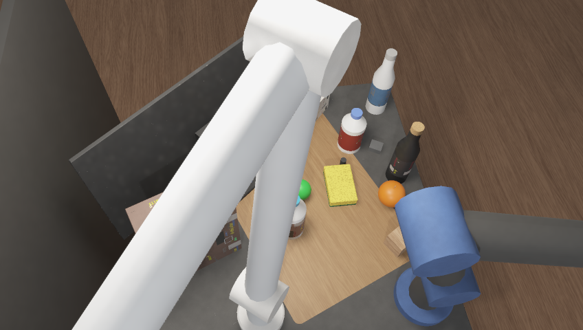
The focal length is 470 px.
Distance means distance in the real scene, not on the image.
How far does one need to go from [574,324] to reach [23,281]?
204.4 centimetres

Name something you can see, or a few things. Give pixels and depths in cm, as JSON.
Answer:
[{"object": "bottle", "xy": [405, 155], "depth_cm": 117.8}, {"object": "cube", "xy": [395, 242], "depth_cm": 115.3}, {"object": "block", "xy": [375, 146], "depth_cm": 134.1}]

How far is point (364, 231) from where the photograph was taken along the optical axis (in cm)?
122.0

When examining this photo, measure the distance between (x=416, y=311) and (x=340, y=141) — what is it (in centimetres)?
49.4

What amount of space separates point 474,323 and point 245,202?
48.22 inches

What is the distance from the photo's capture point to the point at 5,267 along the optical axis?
2.257 feet

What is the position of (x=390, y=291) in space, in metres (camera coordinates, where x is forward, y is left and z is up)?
(1.140, -0.243, -0.308)

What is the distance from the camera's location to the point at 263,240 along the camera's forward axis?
72.3 centimetres

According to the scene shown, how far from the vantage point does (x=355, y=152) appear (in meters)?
1.34

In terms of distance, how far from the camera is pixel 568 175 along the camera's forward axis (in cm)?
230.7

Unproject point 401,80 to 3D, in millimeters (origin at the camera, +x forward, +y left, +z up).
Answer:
(2590, -613, 468)

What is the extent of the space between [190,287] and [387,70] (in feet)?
2.52

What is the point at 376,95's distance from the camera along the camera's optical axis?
1354 mm

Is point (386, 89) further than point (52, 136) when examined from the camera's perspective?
Yes

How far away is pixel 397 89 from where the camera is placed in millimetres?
2555

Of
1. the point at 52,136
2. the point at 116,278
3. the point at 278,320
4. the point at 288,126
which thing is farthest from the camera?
the point at 278,320

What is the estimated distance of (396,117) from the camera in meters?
1.42

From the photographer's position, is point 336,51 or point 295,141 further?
point 295,141
